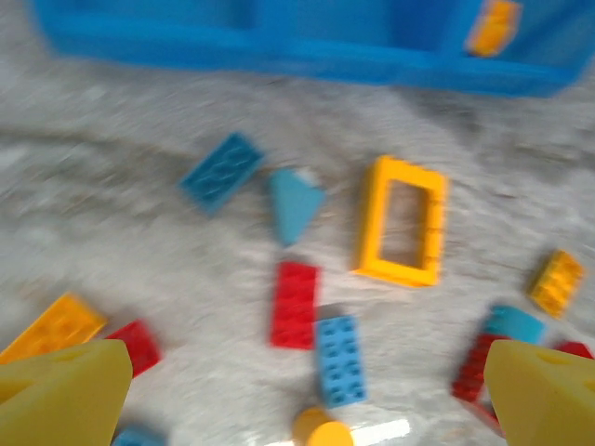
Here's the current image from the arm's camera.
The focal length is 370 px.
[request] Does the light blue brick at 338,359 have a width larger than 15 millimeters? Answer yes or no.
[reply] yes
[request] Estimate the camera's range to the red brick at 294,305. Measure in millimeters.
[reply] Approximately 272 millimeters.
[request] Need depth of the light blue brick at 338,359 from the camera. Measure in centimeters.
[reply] Approximately 27.2 centimeters.
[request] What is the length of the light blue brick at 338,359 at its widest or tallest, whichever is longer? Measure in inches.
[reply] About 2.5 inches.
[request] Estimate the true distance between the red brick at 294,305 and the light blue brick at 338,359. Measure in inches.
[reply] I'd say 2.1 inches.
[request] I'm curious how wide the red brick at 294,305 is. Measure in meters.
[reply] I'd say 0.034 meters.
